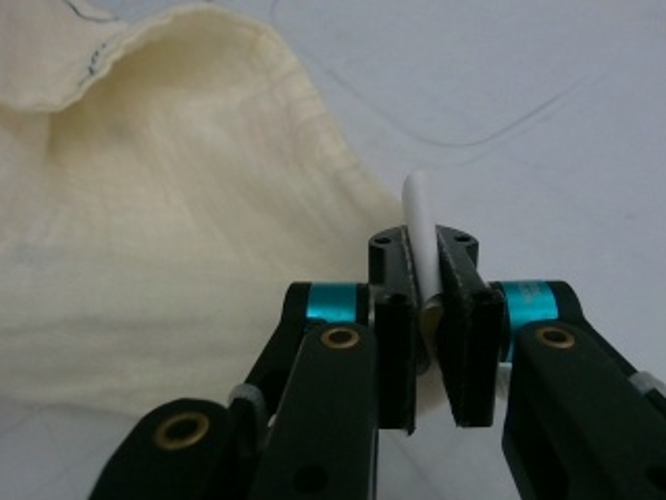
Which sits further from the lens, point column 427, row 138 or point column 177, row 371? Tell me briefly. Answer: Point column 427, row 138 is the more distant one.
From where this photo was taken, how far away is point column 402, row 303? Round it. Tell me briefly. Answer: Close to 8cm.
How far from the camera would you say point column 554, row 465 is? Round it. Tell me briefly. Answer: Somewhere near 6cm.
How far would I have to move to get from point column 352, row 219 to point column 177, row 371 in a straight line? Round it. Tell me briefly. Answer: Somewhere around 7cm.
